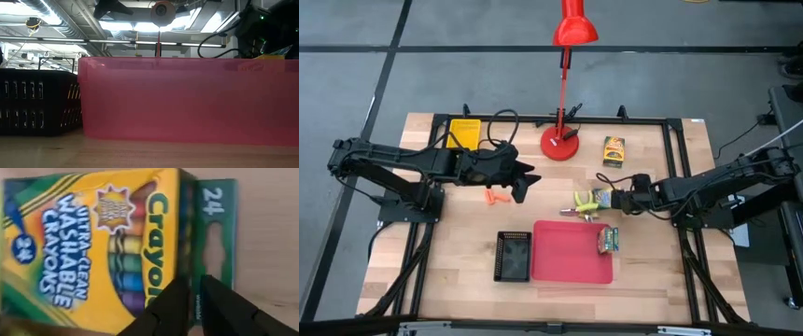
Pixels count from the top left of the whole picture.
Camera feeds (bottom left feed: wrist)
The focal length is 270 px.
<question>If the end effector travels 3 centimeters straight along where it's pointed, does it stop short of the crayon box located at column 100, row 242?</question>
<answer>No.</answer>
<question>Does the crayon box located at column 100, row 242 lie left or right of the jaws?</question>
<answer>Left.</answer>
